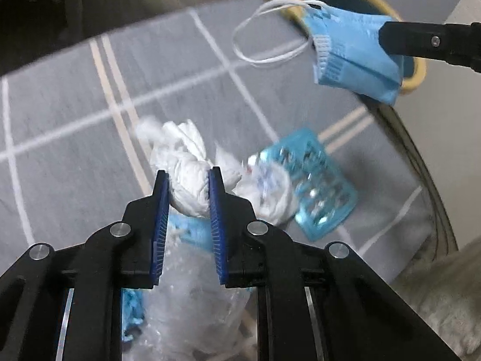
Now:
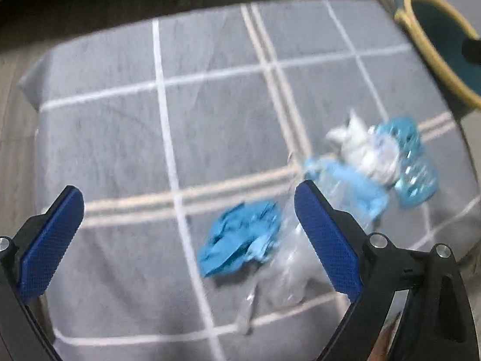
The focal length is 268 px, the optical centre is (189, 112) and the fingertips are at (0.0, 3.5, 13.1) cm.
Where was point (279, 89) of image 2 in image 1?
[132, 134]
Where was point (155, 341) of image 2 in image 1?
out of view
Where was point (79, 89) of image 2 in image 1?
out of view
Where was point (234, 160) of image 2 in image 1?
[89, 227]
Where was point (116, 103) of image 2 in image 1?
out of view
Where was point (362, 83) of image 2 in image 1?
[238, 102]
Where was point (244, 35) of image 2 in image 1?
[92, 76]
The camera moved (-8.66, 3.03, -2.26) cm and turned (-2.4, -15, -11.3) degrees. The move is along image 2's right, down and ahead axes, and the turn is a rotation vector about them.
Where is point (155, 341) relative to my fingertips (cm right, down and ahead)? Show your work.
Same point in image 1: out of view, so can't triangulate
Depth ≈ 16.1 cm
Right of the camera ≈ -2.9 cm
Down from the camera ≈ 19.1 cm
Offset = (right, down, depth) − fingertips = (-2.9, 19.1, 16.1) − (0.0, 3.5, 13.1) = (-2.9, 15.6, 3.0) cm
Between the fingers? no
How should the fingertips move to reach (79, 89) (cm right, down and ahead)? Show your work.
Same point in image 1: out of view, so can't triangulate
Depth ≈ 28.1 cm
Right of the camera ≈ -12.4 cm
Down from the camera ≈ -2.6 cm
Offset = (right, down, depth) − fingertips = (-12.4, -2.6, 28.1) − (0.0, 3.5, 13.1) = (-12.4, -6.1, 15.0) cm
Between the fingers? no
